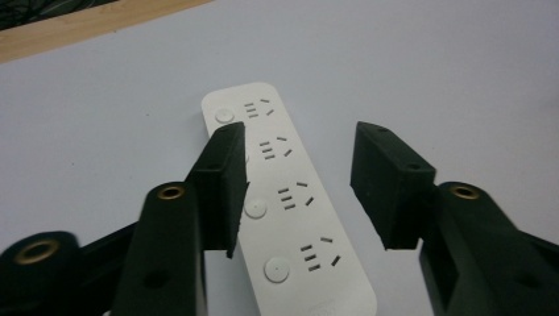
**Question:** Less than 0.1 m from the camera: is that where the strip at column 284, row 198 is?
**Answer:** No.

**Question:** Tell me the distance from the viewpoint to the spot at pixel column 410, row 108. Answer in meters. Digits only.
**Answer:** 0.29

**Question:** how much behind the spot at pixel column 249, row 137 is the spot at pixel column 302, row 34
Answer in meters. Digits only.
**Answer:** 0.13

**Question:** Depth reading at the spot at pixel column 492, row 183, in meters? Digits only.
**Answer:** 0.25

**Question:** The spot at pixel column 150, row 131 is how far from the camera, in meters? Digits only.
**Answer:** 0.26

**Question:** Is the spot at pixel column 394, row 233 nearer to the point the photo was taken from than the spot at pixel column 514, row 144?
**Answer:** Yes.

